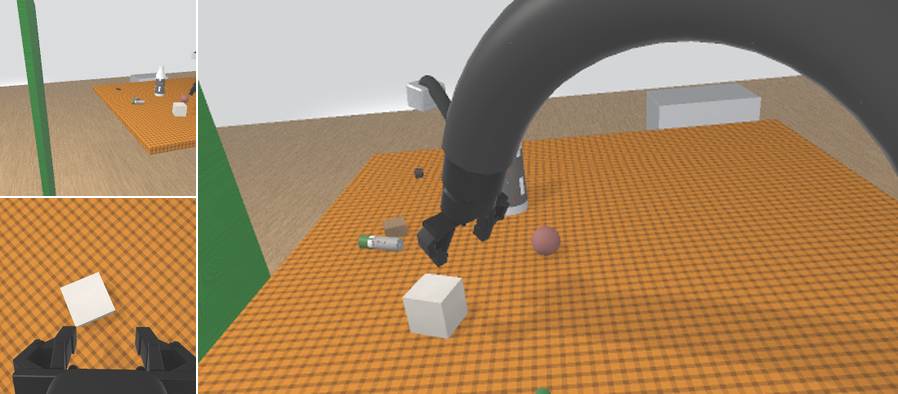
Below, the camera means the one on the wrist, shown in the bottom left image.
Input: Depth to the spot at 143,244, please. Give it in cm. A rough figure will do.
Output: 28cm
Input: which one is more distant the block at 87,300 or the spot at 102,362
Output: the spot at 102,362
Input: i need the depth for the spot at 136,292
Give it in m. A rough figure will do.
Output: 0.27m
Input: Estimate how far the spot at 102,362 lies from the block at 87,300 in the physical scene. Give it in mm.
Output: 98mm
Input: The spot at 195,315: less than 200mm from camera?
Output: no
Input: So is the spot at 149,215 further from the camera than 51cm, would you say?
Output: no
